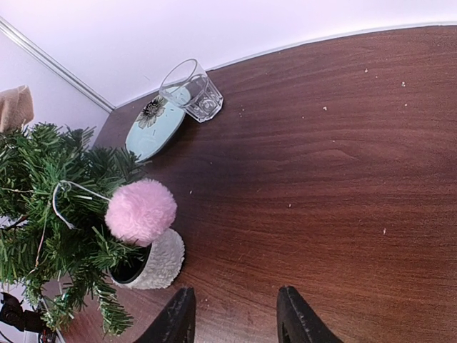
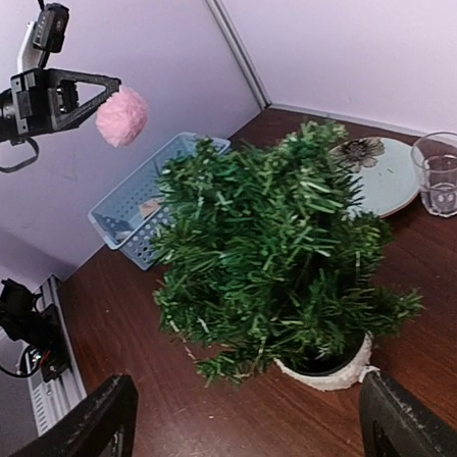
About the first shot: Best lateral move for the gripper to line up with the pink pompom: left.
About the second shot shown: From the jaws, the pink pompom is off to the left as seen in the photo.
